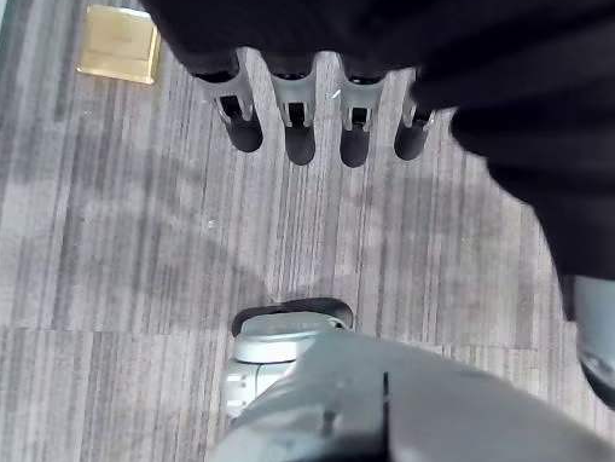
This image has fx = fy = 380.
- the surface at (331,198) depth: 60.7 centimetres
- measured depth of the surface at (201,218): 60.4 centimetres
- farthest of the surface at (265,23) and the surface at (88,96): The surface at (88,96)
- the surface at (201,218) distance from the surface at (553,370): 62.3 centimetres
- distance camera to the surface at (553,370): 59.7 centimetres
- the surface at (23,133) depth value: 60.1 centimetres
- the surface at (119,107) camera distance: 61.2 centimetres
